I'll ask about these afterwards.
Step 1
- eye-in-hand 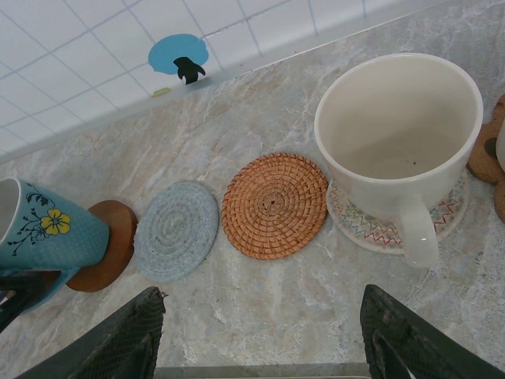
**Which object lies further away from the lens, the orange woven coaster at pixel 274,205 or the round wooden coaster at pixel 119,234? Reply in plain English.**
The round wooden coaster is more distant.

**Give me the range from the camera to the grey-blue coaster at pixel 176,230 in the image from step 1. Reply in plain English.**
322 mm, roughly.

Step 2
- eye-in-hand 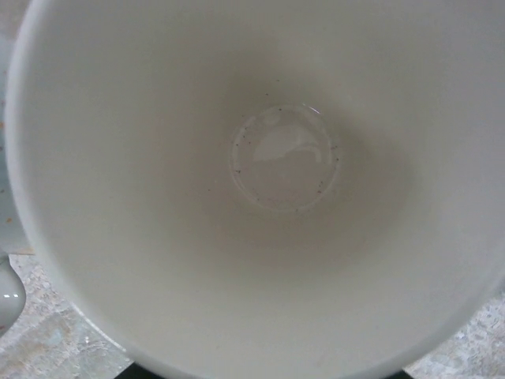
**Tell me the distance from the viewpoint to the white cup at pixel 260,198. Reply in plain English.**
147 mm or so.

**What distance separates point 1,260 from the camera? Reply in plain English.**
Point 1,260 sits about 121 mm away.

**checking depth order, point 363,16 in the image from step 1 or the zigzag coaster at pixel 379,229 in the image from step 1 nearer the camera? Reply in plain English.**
Going with the zigzag coaster at pixel 379,229 in the image from step 1.

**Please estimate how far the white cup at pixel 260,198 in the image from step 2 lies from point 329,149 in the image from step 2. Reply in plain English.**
Roughly 39 mm.

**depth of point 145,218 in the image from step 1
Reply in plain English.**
About 348 mm from the camera.

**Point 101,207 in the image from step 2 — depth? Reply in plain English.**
It's about 61 mm away.

